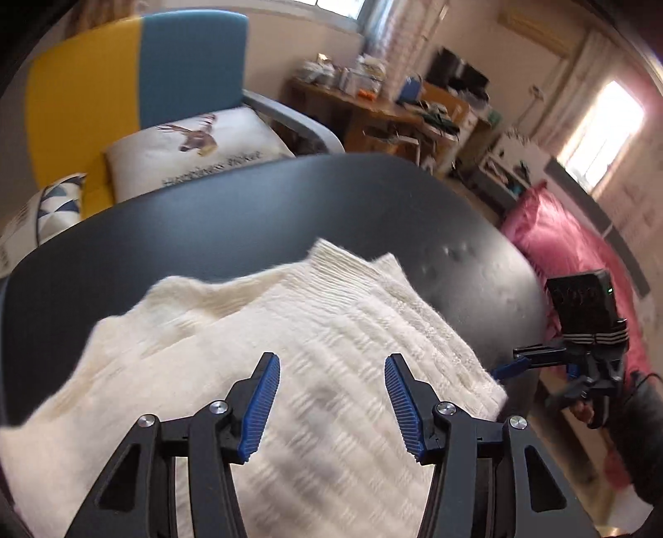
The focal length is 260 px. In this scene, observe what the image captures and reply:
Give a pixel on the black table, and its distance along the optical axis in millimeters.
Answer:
(249, 215), 293 millimeters

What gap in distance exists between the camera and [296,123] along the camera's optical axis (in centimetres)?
58.2

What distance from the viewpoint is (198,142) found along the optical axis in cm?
51.0

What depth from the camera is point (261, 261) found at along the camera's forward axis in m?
0.256

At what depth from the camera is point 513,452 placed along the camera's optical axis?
0.162ft

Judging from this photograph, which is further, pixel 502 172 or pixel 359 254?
pixel 502 172

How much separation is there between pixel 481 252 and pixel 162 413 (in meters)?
0.498

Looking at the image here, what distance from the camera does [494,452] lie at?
61mm

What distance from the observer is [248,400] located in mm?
82

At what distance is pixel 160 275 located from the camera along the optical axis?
0.213m

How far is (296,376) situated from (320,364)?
0.72 inches

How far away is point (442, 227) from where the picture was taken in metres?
0.406

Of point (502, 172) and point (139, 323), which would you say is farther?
point (502, 172)

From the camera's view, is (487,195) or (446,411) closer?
(446,411)

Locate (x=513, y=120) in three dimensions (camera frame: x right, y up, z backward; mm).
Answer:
(1827, 1710, -1615)

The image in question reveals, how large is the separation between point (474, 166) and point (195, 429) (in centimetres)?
279.7

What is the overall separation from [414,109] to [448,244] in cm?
135.4

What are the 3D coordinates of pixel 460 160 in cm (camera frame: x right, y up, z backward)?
(133.2, 134.3, -212.5)
